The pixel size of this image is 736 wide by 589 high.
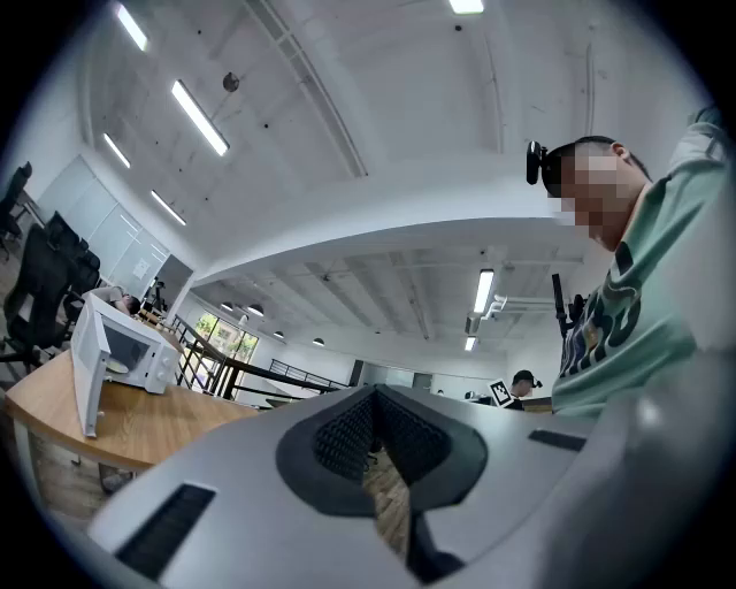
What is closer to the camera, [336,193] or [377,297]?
[336,193]

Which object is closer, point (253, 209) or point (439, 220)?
point (439, 220)

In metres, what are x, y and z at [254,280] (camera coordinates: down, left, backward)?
(-0.676, 4.122, -5.481)

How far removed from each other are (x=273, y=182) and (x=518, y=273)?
458.5cm

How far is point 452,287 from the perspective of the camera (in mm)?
3545

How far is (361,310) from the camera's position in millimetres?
6085

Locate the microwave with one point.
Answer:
[128,352]

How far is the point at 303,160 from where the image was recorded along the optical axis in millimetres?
2066

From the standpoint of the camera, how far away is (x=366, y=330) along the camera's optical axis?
23.948ft

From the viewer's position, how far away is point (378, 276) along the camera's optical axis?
13.686 ft

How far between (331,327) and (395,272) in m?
4.973

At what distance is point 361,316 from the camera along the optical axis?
639.9cm

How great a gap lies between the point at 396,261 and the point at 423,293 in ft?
4.056

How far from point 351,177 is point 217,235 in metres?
4.736

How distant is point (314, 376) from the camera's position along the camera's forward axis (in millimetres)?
6823

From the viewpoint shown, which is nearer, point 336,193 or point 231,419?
point 231,419

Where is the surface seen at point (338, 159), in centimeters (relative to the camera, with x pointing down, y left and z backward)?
(-192.5, 44.6, -199.4)

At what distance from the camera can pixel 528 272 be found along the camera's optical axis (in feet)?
7.846
